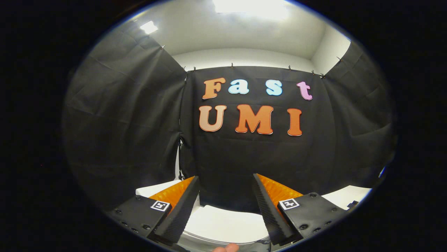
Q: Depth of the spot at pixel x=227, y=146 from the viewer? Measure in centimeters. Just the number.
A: 126
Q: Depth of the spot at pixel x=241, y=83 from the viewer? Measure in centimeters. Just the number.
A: 133
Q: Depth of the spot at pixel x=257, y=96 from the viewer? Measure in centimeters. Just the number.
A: 124
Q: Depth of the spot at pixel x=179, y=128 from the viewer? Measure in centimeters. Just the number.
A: 147
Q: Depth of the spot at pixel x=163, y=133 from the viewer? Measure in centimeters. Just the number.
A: 124
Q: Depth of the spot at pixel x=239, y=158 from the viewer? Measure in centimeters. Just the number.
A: 119
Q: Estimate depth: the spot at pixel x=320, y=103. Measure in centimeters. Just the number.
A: 98
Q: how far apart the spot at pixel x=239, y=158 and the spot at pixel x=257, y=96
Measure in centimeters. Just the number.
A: 85
